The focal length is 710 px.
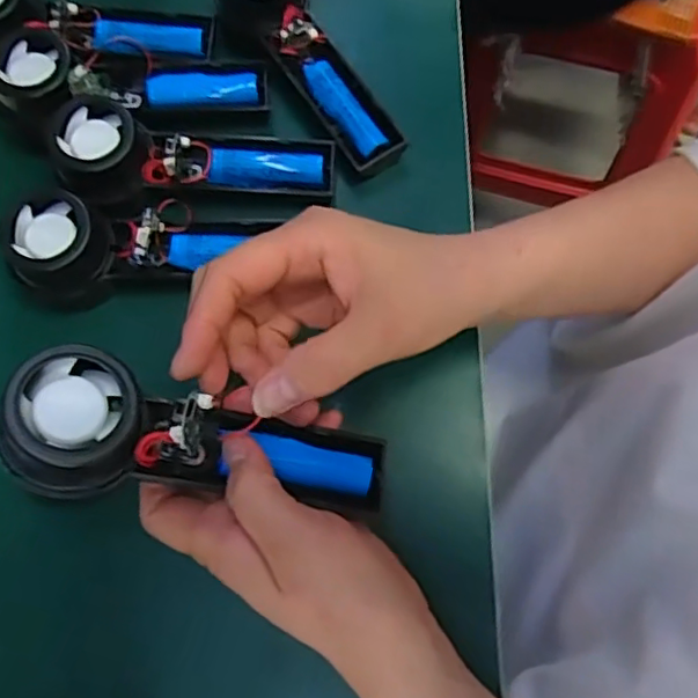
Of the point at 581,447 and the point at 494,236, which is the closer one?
the point at 494,236

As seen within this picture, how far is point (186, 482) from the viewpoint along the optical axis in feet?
0.944

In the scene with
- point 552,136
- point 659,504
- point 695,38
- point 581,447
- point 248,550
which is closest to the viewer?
point 248,550

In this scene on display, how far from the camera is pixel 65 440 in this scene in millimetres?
261

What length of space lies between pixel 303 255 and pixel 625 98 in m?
0.835

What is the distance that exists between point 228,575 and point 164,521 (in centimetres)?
4.1

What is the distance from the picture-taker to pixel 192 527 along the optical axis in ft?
0.914

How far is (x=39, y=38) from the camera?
1.338ft

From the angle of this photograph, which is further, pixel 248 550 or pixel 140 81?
pixel 140 81

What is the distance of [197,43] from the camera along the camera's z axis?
43.9 cm

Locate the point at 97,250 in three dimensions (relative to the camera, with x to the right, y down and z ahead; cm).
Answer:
(-14.2, -5.6, 39.6)

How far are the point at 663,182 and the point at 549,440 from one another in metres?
0.151

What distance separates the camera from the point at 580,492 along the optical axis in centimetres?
36.4

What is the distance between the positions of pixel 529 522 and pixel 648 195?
191 millimetres

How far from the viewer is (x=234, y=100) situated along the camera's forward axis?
16.73 inches

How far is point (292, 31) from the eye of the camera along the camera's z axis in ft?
1.375

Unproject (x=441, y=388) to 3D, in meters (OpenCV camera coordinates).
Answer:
(0.052, 0.022, 0.396)

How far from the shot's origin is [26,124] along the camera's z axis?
0.404m

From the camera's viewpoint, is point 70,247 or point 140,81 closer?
point 70,247

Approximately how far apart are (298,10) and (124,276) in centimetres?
19.2

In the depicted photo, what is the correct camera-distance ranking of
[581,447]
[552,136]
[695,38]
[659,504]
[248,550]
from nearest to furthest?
[248,550], [659,504], [581,447], [695,38], [552,136]

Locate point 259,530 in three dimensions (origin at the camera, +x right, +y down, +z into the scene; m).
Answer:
(-0.033, 0.068, 0.263)

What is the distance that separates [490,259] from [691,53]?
677mm
